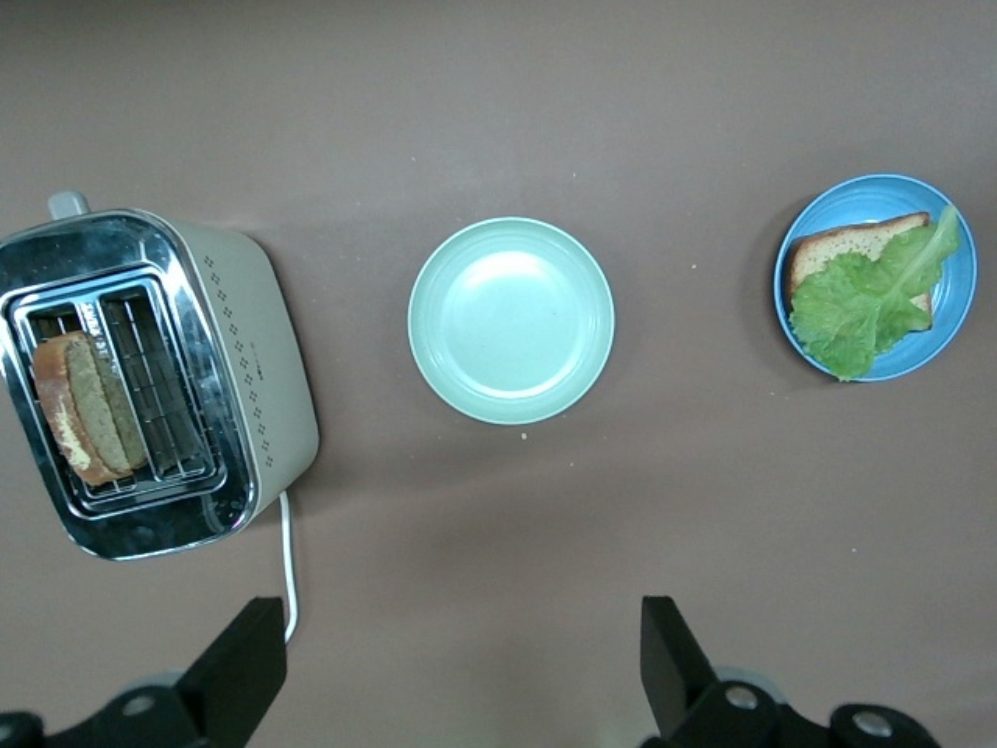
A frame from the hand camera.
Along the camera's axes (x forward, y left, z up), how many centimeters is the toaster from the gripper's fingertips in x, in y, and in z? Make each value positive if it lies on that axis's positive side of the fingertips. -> (25.4, 21.6, 11.8)
